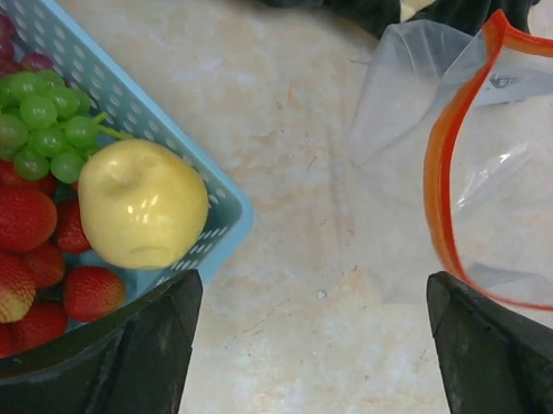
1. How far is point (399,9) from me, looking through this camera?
39.9 cm.
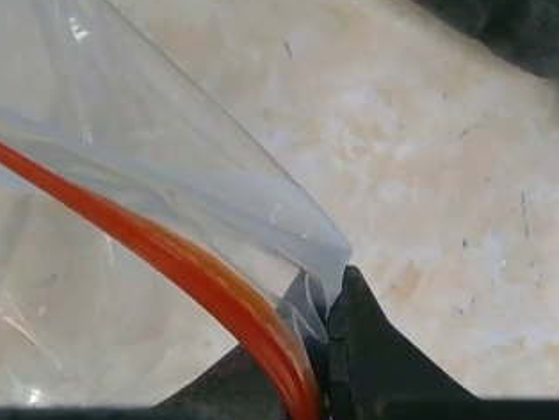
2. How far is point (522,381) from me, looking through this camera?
36.7 cm.
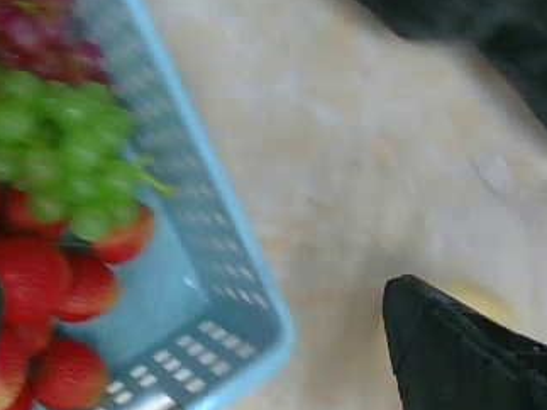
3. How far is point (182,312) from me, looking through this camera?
37.1 cm.
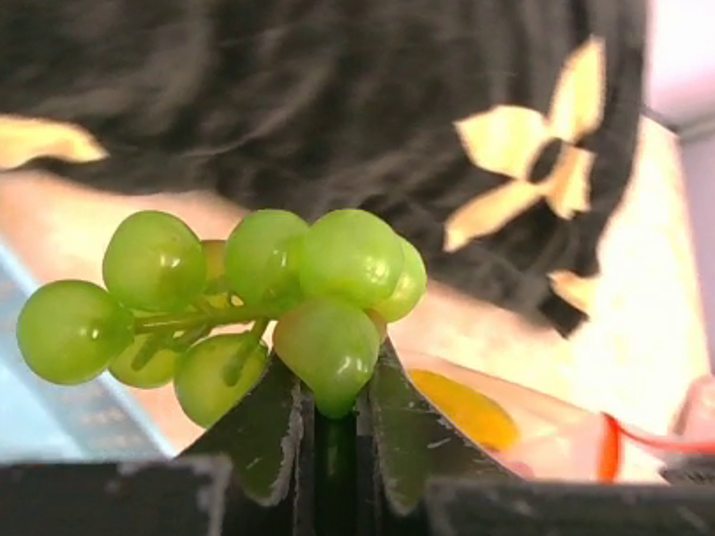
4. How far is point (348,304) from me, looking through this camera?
11.8 cm.
